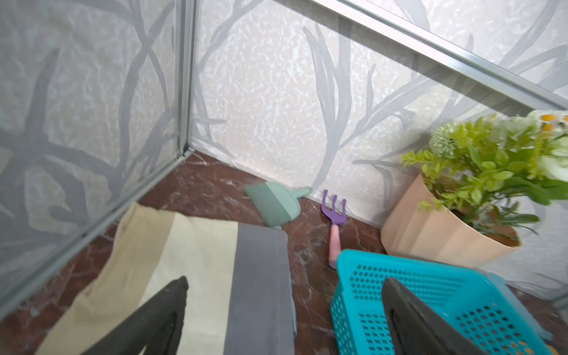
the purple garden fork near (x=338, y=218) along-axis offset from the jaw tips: 35.1 cm
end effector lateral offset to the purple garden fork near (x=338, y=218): right: 14.4 cm
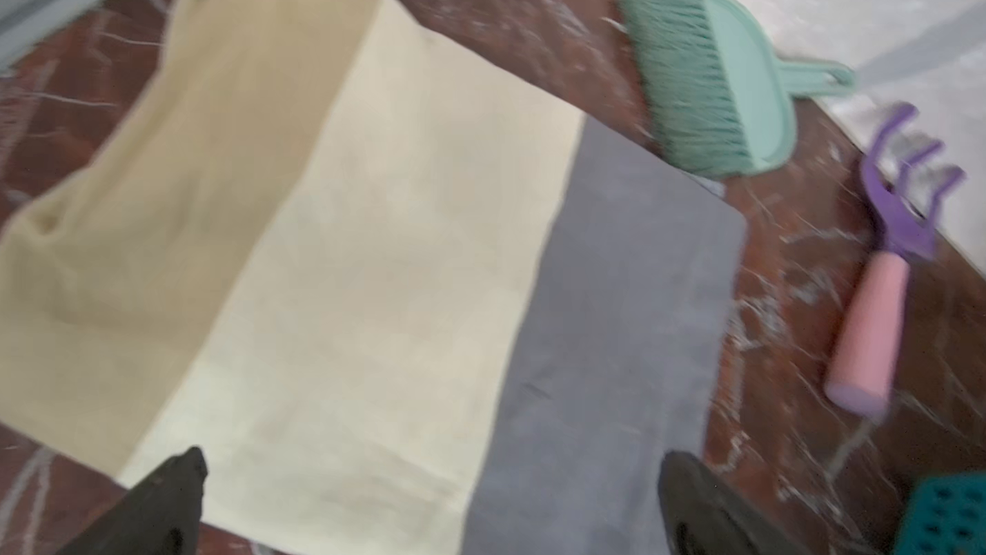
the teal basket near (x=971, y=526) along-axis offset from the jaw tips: 7.3 cm
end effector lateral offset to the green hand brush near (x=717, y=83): right: 18.2 cm
